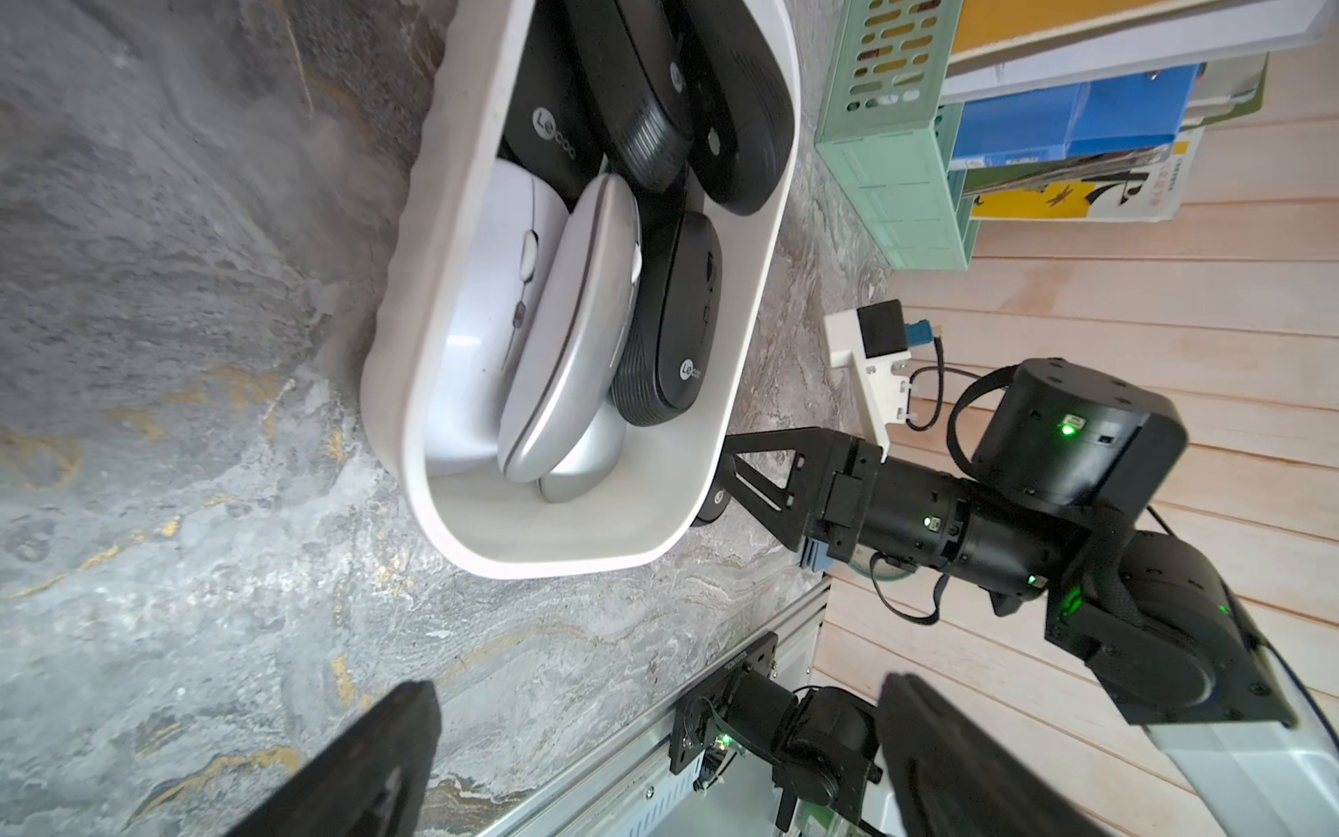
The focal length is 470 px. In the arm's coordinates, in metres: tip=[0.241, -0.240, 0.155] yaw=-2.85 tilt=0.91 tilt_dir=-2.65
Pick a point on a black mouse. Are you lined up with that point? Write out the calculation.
Black mouse: at (621, 30)
Spot straight below the gripper: (461, 559)
Gap right in the image ≈ 0.080 m
Gap up in the image ≈ 0.149 m
Image right, in the arm's axes = (cos(yaw), sin(yaw)) = (cos(-2.85), sin(-2.85)) = (-0.958, -0.287)
Image up, in the arm's axes = (-sin(yaw), cos(yaw)) = (0.287, -0.958)
Move = gap right × image right + gap up × image up = 0.080 × (-0.958, -0.287) + 0.149 × (0.287, -0.958) = (-0.034, -0.166) m
New position = tip + move = (0.241, -0.240) + (-0.034, -0.166) = (0.207, -0.406) m
Length of the move = √((-0.034)² + (-0.166)²) = 0.169 m
Lined up (within 0.02 m)? 0.169 ≥ 0.02, so no
